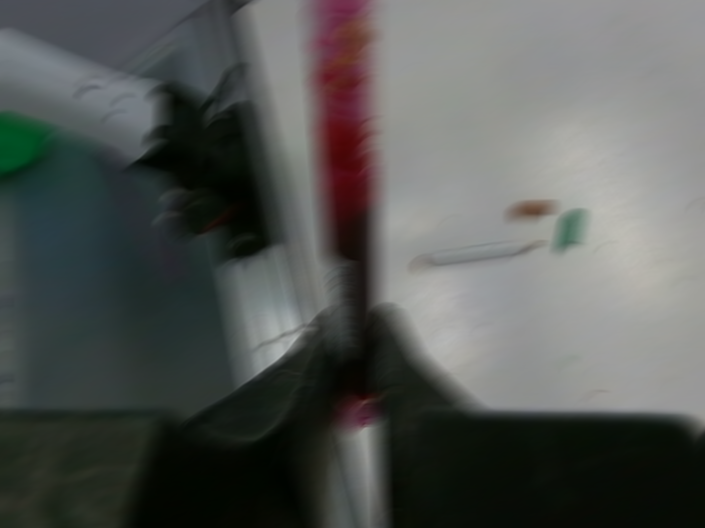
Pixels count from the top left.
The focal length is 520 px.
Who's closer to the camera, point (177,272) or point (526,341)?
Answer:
Point (526,341)
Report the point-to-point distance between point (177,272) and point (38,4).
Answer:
40 cm
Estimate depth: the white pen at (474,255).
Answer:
48 cm
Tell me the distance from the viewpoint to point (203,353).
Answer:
61 cm
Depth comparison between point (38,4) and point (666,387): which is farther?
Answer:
Point (38,4)
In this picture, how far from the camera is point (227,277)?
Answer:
61 cm
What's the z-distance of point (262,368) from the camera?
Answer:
56 cm
